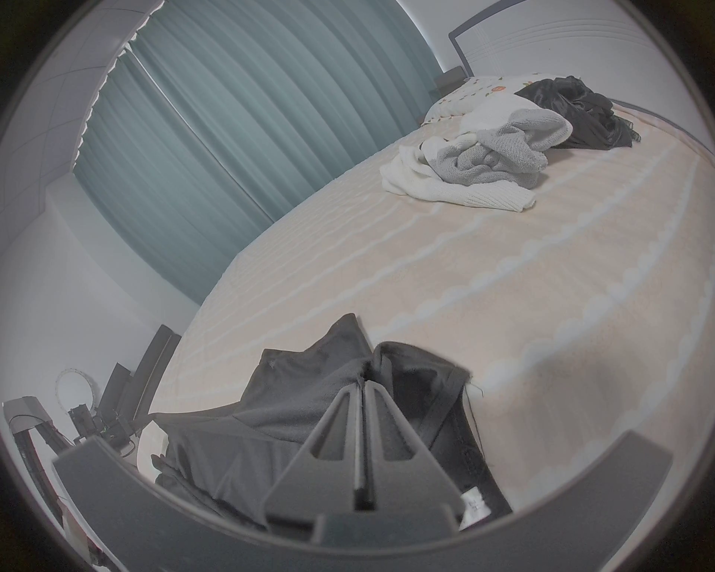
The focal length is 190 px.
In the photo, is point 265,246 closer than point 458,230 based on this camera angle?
No

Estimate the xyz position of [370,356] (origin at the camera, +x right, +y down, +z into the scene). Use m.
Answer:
(0.011, 0.060, 0.159)

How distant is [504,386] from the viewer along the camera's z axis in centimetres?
9.7

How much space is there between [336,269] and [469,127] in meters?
0.343

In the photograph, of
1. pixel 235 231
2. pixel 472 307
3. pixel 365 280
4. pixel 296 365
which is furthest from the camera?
pixel 235 231

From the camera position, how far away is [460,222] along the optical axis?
21.4cm

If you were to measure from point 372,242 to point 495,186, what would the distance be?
18.8 cm

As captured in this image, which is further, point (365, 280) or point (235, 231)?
point (235, 231)

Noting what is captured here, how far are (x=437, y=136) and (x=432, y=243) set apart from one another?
0.603 meters

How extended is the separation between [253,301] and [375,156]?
2.955ft

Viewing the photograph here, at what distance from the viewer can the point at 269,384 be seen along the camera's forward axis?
0.678ft

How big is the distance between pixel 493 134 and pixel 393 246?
0.681ft

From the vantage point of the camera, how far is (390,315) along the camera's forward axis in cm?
18.8

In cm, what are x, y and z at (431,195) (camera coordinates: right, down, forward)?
(11.3, -13.7, 26.7)

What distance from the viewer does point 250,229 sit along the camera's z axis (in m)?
1.539

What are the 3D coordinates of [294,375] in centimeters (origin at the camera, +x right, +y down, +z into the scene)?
(-6.9, 9.7, 19.5)

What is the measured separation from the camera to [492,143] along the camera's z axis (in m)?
0.172

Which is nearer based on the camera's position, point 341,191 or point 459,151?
point 459,151

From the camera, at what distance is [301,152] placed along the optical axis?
47.16 inches

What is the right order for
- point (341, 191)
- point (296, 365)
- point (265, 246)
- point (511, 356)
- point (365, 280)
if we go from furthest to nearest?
1. point (265, 246)
2. point (341, 191)
3. point (365, 280)
4. point (296, 365)
5. point (511, 356)

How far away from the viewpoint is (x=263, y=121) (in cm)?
101.5

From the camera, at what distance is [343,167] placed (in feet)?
4.245

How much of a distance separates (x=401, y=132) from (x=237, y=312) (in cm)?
154.7
